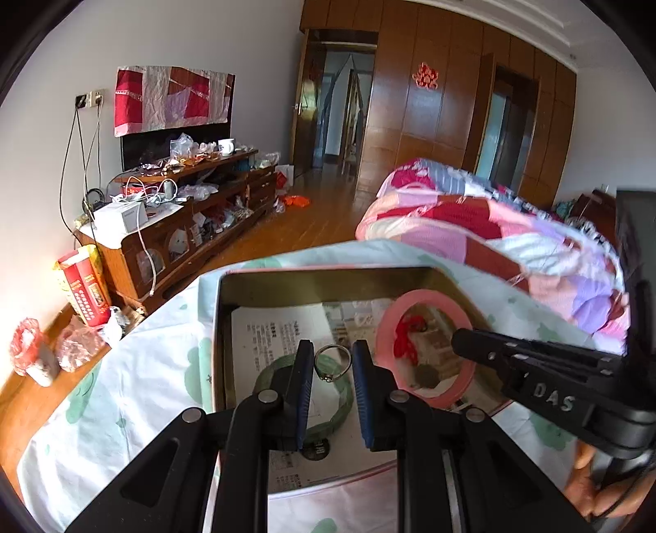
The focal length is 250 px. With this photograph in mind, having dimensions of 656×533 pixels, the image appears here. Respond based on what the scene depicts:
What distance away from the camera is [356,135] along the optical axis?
10.963ft

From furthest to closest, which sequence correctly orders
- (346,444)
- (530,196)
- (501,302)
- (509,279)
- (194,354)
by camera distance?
(530,196)
(509,279)
(501,302)
(194,354)
(346,444)

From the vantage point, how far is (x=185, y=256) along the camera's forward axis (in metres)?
1.110

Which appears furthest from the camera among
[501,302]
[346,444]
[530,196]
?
[530,196]

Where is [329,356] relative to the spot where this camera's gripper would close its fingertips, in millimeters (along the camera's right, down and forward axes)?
(-1, 21, 55)

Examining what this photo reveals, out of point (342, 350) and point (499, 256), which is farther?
point (499, 256)

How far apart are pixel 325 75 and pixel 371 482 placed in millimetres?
4319

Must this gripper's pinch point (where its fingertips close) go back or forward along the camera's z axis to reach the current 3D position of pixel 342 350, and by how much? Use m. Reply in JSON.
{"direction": "forward", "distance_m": 0.063}

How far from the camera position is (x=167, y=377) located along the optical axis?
14.3 cm

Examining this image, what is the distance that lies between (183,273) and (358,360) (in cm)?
124.0

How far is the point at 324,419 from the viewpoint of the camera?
0.140 meters

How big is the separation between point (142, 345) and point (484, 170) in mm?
3953

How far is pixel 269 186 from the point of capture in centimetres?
181.1

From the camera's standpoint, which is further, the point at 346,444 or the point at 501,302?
the point at 501,302

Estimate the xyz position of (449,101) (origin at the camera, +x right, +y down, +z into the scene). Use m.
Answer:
(1.329, -2.028, 2.029)

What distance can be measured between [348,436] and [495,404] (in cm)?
12.5

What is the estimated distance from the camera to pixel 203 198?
3.646 ft

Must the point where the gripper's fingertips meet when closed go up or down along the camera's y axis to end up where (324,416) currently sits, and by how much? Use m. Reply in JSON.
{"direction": "down", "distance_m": 0.049}

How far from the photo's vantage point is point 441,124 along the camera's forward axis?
2214mm

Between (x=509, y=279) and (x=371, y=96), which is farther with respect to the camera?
(x=371, y=96)

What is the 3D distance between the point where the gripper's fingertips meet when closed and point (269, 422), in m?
0.067

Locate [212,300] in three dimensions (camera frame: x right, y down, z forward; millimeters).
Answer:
(-106, 15, 209)

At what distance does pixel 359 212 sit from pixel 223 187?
1.363 meters

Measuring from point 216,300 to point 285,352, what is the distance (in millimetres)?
67

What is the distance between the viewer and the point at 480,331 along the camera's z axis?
0.463ft

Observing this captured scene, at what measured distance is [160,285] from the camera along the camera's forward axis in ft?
3.076

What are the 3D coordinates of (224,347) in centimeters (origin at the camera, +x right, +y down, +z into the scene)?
(-7.6, 4.6, 16.5)
